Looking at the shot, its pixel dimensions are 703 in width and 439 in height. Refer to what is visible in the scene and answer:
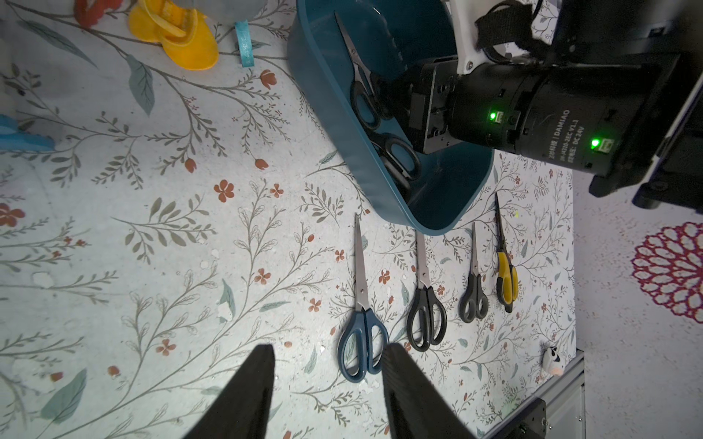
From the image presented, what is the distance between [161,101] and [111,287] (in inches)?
5.11

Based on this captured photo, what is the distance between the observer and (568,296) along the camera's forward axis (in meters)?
0.53

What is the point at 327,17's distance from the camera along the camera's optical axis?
24.2 cm

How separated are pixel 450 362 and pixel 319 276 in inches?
9.69

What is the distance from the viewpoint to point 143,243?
0.18m

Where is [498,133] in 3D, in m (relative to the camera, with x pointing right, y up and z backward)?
(0.124, 0.060, -0.185)

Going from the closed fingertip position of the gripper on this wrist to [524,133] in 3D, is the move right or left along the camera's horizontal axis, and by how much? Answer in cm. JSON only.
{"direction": "right", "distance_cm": 13.5}

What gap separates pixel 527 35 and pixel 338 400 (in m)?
0.34

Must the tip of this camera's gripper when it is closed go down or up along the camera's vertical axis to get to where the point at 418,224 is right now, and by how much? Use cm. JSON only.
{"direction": "up", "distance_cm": 4.4}

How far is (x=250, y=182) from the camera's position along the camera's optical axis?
0.21m

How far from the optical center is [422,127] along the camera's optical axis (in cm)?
21.5

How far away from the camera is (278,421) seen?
228mm

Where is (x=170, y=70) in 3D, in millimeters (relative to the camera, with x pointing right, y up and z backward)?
(-123, 104, -185)

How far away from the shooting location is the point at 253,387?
70 millimetres

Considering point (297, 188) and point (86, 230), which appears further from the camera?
point (297, 188)

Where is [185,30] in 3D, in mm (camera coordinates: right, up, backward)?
(-109, 128, -180)

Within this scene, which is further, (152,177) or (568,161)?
(152,177)

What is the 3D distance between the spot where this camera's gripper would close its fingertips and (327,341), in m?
0.17

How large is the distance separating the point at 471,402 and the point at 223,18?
52.3 cm

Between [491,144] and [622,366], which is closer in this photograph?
[491,144]

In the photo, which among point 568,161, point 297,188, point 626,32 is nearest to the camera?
point 626,32

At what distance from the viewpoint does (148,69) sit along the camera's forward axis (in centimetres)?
17.9

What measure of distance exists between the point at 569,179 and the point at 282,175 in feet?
2.05

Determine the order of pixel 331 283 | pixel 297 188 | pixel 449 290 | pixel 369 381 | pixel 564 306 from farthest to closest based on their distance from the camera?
pixel 564 306
pixel 449 290
pixel 369 381
pixel 331 283
pixel 297 188

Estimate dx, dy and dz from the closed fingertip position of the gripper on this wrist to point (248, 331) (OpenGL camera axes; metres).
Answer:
(-0.075, -0.043, -0.119)

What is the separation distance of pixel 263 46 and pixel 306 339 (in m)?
0.26

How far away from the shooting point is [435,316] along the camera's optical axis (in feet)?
1.07
